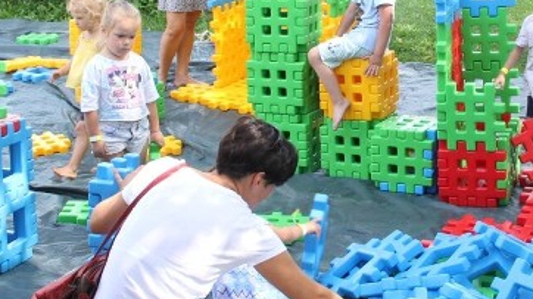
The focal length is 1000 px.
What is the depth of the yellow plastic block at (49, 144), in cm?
664.1
